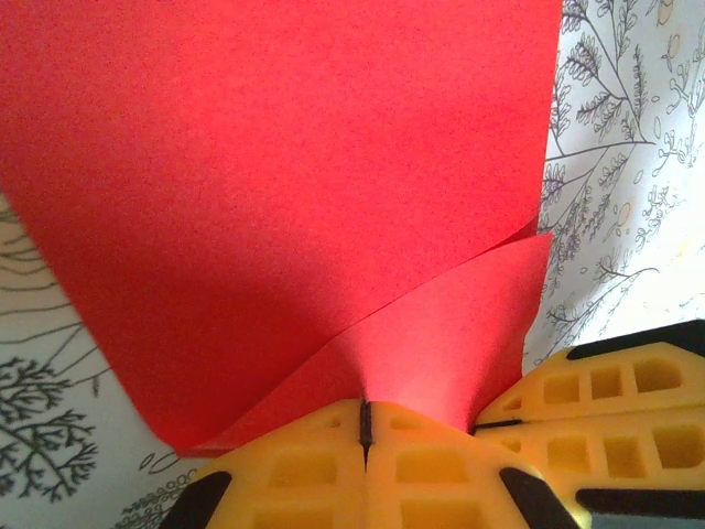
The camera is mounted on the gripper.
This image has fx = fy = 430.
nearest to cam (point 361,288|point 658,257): Point 361,288
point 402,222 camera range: 8.4 centimetres
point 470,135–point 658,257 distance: 16.3 centimetres
